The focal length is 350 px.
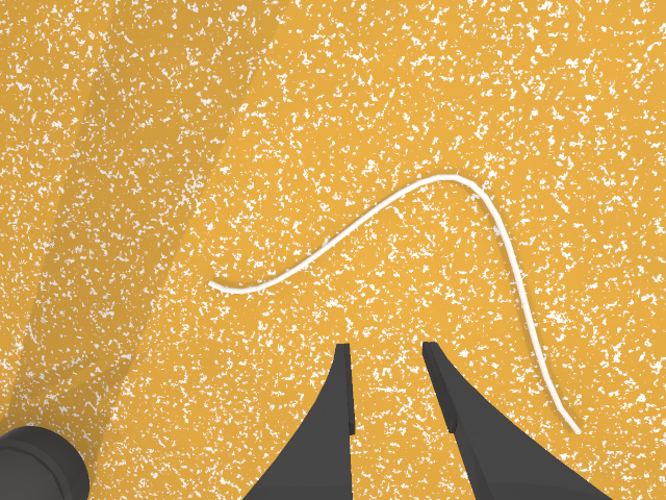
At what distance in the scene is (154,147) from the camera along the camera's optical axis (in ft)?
0.802

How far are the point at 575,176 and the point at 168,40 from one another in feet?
0.906

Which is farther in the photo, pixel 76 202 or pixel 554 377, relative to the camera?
pixel 76 202

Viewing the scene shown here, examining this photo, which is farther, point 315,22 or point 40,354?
point 40,354

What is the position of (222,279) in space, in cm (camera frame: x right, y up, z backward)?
(-7.9, -2.1, -25.2)

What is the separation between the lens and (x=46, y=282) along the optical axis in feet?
0.878

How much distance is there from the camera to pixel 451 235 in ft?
0.757

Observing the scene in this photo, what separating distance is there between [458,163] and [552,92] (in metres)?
0.067

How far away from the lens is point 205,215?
247mm

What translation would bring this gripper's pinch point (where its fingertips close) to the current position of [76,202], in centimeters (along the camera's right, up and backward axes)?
(-20.4, 6.7, -13.9)

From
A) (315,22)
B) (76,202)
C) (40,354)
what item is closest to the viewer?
(315,22)

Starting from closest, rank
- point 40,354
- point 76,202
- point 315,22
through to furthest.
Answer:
point 315,22, point 76,202, point 40,354

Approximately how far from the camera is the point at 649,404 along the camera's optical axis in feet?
0.758

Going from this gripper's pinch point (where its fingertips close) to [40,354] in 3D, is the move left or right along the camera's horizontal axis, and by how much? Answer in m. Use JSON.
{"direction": "left", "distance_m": 0.247}

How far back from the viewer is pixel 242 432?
26.6 cm

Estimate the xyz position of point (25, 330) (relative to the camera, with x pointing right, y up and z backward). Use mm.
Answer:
(-240, -63, -275)

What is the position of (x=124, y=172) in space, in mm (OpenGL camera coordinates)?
(-147, 55, -249)

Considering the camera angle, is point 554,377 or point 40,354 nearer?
point 554,377

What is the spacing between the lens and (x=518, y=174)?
0.221 meters

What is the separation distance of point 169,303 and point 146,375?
6.1 centimetres

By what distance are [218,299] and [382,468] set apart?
17.2 cm

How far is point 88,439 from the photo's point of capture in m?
0.282

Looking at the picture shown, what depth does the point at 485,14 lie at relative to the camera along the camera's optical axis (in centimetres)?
21.2

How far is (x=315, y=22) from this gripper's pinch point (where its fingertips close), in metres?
0.207

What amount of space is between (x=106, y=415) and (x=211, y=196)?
19.4 centimetres

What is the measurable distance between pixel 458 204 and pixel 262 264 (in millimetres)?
137

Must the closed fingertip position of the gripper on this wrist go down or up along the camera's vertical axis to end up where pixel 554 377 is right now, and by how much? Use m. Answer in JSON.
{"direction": "down", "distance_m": 0.053}
